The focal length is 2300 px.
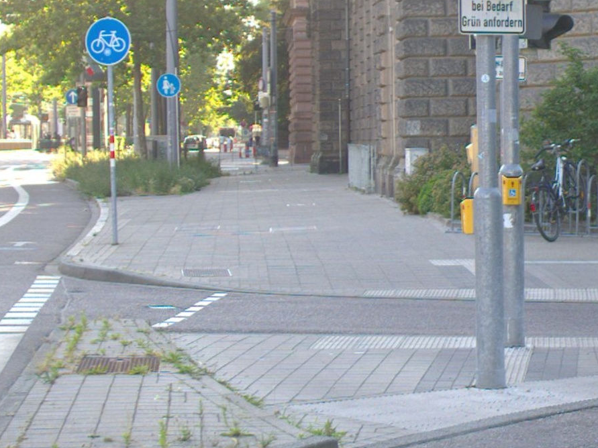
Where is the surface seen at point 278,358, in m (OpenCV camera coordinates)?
(-0.13, 0.89, 15.29)

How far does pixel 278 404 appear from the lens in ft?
41.6

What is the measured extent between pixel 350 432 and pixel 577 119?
1988 centimetres

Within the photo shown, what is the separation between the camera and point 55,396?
12.5 metres

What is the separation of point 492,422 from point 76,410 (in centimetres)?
213

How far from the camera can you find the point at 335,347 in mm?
16072

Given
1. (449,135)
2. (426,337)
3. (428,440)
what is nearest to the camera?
(428,440)

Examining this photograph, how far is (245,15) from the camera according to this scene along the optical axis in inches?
2920

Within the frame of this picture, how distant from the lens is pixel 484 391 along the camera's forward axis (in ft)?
43.3

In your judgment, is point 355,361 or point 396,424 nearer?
point 396,424

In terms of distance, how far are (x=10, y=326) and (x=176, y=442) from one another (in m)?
8.04

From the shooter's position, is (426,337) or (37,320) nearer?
(426,337)

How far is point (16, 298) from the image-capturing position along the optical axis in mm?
21854

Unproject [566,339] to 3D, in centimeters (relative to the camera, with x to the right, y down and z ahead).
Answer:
(194, 84, 1668)

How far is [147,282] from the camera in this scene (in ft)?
77.9

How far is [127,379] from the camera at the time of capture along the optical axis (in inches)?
520

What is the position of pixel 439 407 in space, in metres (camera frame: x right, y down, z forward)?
(0.76, 0.99, 12.46)

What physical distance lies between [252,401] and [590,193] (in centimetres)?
1656

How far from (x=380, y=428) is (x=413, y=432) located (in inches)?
8.4

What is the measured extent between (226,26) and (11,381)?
59363 mm

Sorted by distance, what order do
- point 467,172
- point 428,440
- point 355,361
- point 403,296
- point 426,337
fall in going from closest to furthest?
point 428,440, point 355,361, point 426,337, point 403,296, point 467,172

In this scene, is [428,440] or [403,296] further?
[403,296]

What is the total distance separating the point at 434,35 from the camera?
3968cm
